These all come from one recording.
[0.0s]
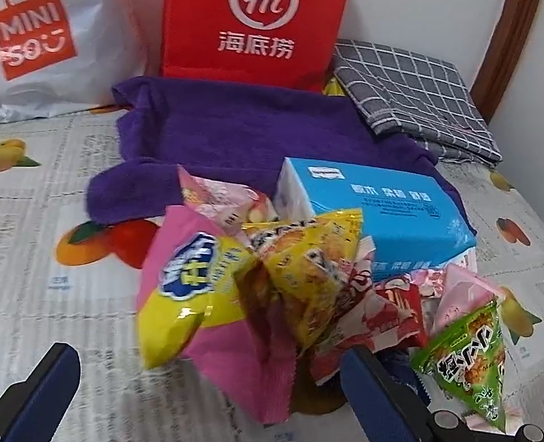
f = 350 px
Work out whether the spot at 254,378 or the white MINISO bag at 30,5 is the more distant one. The white MINISO bag at 30,5.
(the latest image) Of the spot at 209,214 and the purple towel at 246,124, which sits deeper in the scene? The purple towel at 246,124.
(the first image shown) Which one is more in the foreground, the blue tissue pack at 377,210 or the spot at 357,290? The spot at 357,290.
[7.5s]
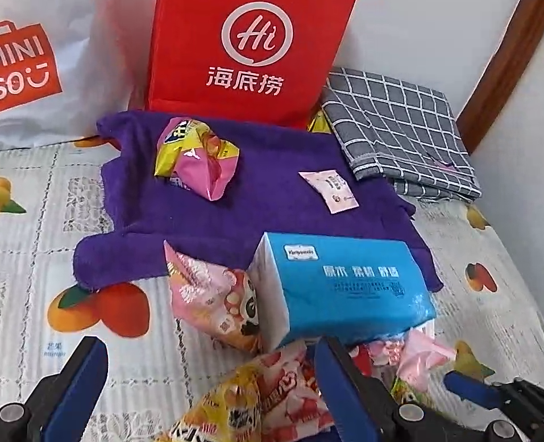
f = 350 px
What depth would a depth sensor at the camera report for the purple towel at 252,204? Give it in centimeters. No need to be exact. 38cm.
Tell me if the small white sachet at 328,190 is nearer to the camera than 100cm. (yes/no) Yes.
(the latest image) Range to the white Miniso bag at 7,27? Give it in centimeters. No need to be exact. 23cm.
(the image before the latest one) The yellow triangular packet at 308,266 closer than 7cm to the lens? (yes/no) No.
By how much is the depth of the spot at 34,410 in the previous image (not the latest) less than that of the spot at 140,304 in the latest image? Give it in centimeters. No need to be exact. 20cm.
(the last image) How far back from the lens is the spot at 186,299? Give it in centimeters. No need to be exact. 23cm.
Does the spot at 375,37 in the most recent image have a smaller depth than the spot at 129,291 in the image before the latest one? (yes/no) No.
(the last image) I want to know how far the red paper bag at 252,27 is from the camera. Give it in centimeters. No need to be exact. 36cm.
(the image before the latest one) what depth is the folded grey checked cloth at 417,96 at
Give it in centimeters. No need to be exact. 54cm.
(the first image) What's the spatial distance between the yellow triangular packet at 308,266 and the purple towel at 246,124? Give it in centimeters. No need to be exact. 29cm.
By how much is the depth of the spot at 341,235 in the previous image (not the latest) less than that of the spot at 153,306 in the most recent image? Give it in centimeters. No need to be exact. 8cm.
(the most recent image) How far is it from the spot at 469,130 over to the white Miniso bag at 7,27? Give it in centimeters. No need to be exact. 87cm.
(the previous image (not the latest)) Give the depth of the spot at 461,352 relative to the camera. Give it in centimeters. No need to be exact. 19cm.
